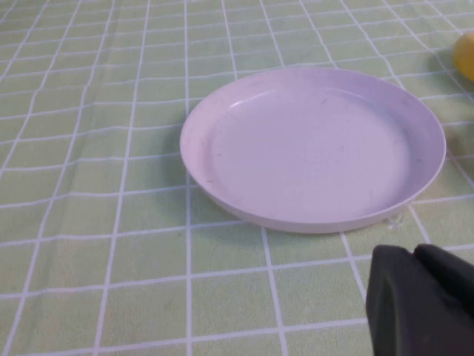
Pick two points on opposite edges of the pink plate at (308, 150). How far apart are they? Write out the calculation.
Actual size ≈ 17.4 cm
Edges: (181, 150), (445, 150)
Size in the image = 445 - 181 = 264 px
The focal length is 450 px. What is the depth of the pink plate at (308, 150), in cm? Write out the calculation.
Depth = focal length × actual size / size in the image = 450 × 17.4 / 264 = 29.7 cm
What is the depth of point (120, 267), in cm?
26.5
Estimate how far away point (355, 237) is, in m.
0.268
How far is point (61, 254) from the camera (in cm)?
27.6
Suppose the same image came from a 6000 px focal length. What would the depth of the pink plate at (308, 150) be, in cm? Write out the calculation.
Depth = focal length × actual size / size in the image = 6000 × 17.4 / 264 = 395.5 cm
